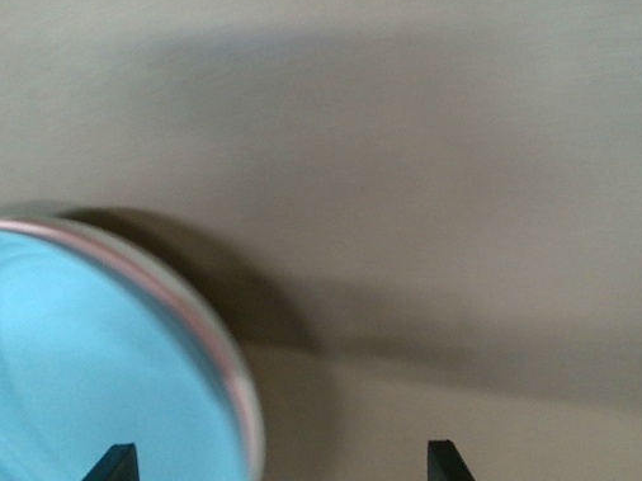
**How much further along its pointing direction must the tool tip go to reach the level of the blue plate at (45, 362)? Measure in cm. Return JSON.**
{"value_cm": 10.3}

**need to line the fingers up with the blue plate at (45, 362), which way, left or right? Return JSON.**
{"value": "left"}

